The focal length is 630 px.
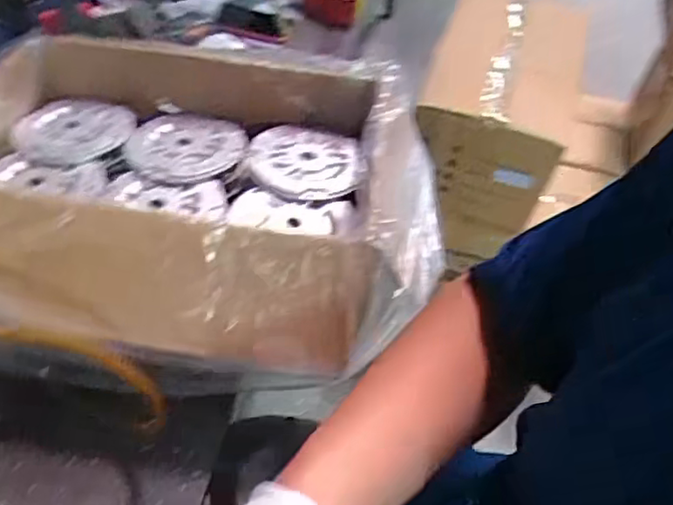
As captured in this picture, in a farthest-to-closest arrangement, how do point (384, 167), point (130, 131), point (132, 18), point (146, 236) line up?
point (132, 18) → point (130, 131) → point (384, 167) → point (146, 236)

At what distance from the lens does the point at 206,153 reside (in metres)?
0.718

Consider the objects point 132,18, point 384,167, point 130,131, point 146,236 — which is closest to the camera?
point 146,236

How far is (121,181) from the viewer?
0.682m

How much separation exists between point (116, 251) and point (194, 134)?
24.1 cm

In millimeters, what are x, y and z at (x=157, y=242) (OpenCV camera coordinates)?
(-154, -9, 535)

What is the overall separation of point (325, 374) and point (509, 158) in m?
0.632

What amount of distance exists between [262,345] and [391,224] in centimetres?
15.6

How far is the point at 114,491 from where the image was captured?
621 millimetres

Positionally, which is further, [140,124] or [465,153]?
[465,153]

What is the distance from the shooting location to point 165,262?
53.8 cm

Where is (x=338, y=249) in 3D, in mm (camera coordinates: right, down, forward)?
(1, -3, 547)

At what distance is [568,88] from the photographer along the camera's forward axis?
4.305ft

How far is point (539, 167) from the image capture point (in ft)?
3.540

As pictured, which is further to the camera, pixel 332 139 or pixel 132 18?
pixel 132 18

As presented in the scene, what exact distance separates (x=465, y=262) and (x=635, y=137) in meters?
0.428

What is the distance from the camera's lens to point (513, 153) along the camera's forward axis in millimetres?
1066

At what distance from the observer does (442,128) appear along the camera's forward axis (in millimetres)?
1046

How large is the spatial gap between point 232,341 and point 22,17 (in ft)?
1.852

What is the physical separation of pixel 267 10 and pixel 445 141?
16.50 inches

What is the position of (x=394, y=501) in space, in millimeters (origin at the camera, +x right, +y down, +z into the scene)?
(32, 141, 366)

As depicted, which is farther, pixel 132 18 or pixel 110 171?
pixel 132 18

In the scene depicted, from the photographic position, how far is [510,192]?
1.103 meters
